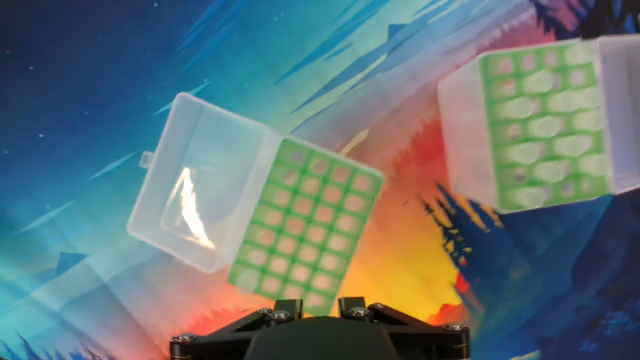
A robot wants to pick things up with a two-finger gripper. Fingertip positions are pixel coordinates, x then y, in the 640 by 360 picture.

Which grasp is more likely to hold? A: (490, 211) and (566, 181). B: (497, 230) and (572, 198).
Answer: A

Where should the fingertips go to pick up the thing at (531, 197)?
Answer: [[505, 195], [551, 200]]

